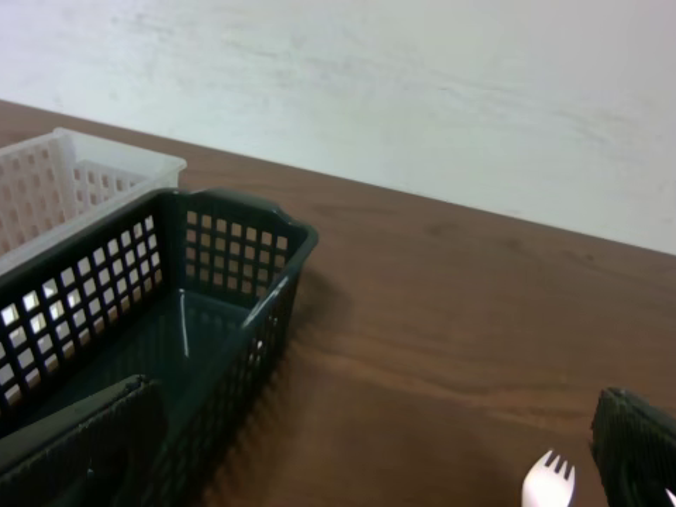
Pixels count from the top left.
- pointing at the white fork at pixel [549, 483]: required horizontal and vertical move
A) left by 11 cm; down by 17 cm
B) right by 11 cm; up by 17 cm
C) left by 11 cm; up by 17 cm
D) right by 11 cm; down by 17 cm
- D)
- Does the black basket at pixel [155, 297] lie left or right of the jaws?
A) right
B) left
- B)
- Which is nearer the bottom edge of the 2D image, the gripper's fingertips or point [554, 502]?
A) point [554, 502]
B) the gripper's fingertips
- A)
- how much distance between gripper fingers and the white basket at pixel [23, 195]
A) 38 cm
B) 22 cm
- A)
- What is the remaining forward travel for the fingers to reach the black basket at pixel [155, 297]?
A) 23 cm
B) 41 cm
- A)
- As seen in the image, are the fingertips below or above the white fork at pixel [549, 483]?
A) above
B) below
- A)
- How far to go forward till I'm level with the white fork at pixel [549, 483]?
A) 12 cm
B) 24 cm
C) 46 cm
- A)
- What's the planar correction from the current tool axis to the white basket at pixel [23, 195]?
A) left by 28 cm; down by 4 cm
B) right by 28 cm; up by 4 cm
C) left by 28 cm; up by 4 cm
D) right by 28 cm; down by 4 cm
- A)
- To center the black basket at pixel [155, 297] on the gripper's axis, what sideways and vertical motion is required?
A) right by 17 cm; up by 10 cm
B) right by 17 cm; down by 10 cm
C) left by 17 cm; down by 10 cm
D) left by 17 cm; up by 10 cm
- C)
